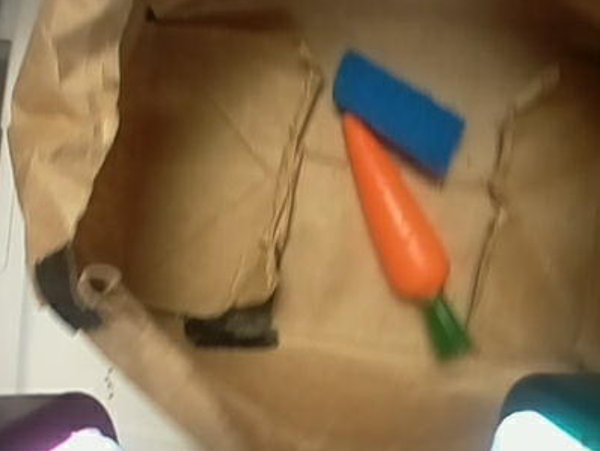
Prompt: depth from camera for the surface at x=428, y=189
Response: ~0.254 m

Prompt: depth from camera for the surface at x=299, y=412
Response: ~0.206 m

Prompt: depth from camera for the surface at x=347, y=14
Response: ~0.256 m

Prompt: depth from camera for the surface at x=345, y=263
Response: ~0.255 m

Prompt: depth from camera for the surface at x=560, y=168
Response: ~0.245 m

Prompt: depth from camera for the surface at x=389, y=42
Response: ~0.256 m

